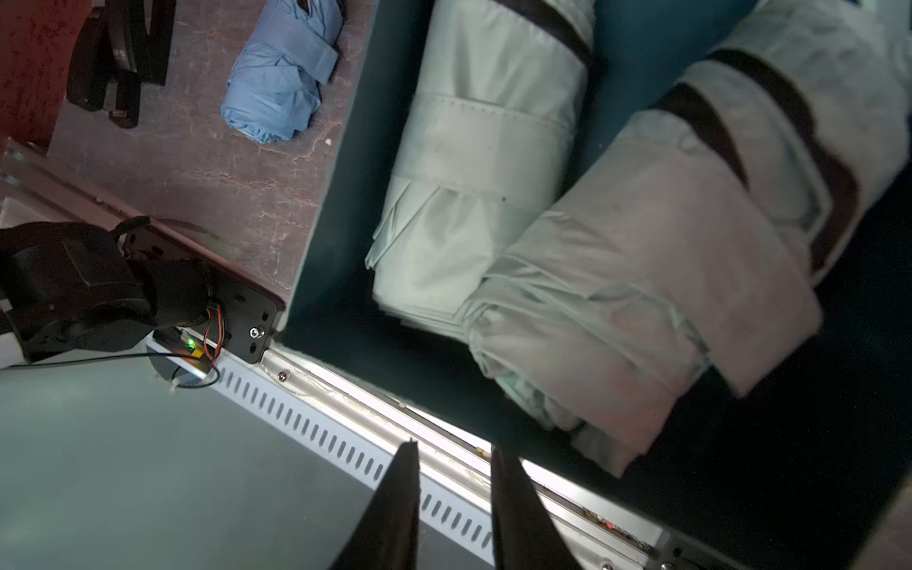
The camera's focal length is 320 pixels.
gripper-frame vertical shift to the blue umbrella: 10.6 cm up
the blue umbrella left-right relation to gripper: Left
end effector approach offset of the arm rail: 16.2 cm
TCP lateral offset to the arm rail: 11.0 cm to the left
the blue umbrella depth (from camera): 28.8 cm
